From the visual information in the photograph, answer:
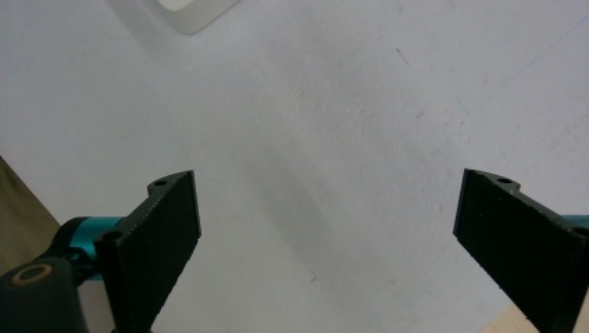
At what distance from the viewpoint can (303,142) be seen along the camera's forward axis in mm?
194

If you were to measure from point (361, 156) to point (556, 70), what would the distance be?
15.0cm

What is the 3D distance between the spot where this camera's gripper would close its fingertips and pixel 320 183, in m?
0.083

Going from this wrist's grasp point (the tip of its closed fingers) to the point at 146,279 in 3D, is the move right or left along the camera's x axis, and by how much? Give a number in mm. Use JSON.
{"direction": "left", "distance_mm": 43}

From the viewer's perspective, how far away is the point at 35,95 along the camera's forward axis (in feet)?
0.600

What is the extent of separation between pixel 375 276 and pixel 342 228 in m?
0.039

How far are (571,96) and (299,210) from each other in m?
0.205

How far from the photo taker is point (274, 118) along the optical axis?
0.193m

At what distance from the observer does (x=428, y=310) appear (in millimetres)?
201

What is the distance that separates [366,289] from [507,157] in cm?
13.2

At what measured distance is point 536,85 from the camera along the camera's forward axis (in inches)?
8.12

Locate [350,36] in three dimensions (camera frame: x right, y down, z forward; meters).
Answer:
(0.037, -0.085, 0.197)

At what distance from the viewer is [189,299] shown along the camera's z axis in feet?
0.621

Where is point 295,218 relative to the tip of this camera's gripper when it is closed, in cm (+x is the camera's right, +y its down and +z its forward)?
(-0.8, 2.7, 8.2)

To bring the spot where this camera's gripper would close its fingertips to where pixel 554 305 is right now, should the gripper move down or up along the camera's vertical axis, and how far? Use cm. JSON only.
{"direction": "down", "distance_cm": 2.3}

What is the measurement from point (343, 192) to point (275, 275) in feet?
0.227

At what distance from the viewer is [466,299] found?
7.98 inches

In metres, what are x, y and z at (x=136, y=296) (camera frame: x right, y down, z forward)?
(-0.034, 0.028, 0.065)

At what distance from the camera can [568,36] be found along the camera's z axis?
20.8 centimetres

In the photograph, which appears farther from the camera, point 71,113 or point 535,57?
point 535,57

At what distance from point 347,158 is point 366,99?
0.041 m

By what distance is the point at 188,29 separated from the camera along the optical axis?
0.602 ft

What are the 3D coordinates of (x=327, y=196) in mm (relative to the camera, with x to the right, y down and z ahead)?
(21, 20, 196)

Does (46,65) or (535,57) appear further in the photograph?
(535,57)

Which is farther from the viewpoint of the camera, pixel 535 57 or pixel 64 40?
pixel 535 57
